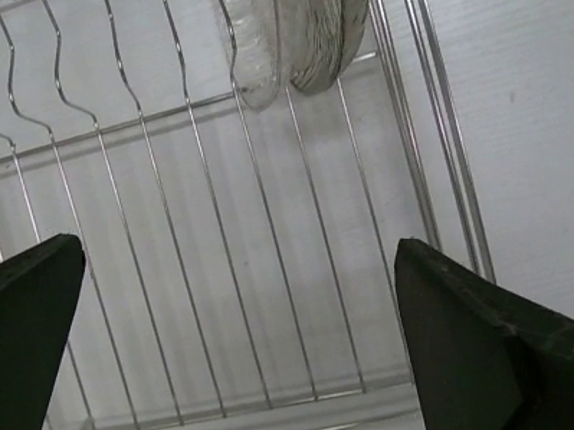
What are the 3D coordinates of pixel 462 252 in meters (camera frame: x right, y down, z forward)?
(0.107, 0.023, 0.355)

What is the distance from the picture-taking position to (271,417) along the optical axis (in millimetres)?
382

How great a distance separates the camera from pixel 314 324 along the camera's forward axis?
1.216 ft

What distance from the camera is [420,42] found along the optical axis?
34.0 centimetres

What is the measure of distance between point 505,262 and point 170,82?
23.8 centimetres

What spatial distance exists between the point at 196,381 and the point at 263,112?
0.609 feet

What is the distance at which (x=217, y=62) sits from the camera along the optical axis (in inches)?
13.88

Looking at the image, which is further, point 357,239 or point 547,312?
point 357,239

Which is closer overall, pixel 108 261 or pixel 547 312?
pixel 547 312

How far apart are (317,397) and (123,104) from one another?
231 millimetres

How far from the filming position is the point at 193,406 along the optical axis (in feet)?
1.27

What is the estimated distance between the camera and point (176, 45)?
35.4 centimetres

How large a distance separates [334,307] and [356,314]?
14 mm

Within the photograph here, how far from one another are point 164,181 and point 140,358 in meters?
0.12

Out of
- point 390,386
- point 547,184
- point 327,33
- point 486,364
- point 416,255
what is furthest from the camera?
point 390,386

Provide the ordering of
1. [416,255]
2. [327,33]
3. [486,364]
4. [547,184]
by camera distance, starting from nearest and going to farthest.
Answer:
[486,364] < [416,255] < [327,33] < [547,184]

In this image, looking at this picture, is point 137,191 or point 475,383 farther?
point 137,191

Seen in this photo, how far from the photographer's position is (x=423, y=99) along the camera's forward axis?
345 mm

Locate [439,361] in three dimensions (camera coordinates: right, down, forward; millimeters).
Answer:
(30, 29, 116)

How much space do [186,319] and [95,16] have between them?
21.0 centimetres

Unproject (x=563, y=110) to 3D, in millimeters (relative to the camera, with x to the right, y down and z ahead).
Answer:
(162, -62, 337)

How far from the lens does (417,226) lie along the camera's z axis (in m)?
0.35

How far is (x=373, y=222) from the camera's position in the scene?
35.6 centimetres
